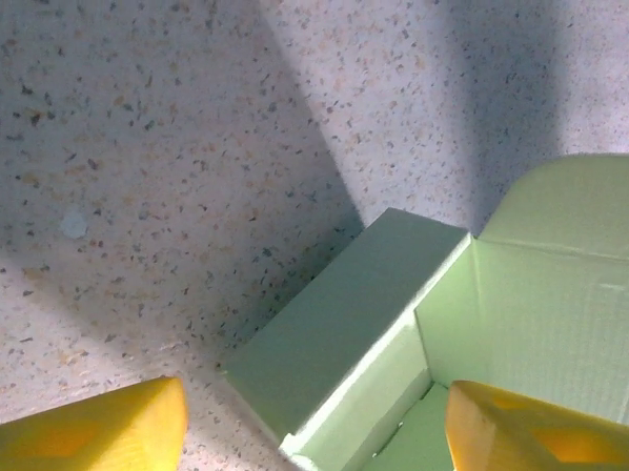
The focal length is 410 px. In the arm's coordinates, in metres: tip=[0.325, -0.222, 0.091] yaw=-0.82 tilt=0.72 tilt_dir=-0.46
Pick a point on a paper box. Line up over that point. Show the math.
Paper box: at (530, 307)
Where the gripper would land: (181, 303)
Offset right in the picture ≈ 0.108 m
Offset up in the picture ≈ -0.003 m
Picture right, in the arm's axes = (cos(yaw), sin(yaw)) = (cos(-0.82), sin(-0.82)) = (0.682, -0.731)
Picture up, in the arm's axes = (-sin(yaw), cos(yaw)) = (0.731, 0.682)
Move = offset right · picture right + offset up · picture up = 0.108 · (0.682, -0.731) + (-0.003) · (0.731, 0.682) = (0.071, -0.081) m
New position = tip + move = (0.325, -0.222) + (0.071, -0.081) = (0.396, -0.303) m
Length of the move = √(0.071² + (-0.081)²) = 0.108 m
Lined up already (within 0.02 m)? 0.108 ≥ 0.02, so no
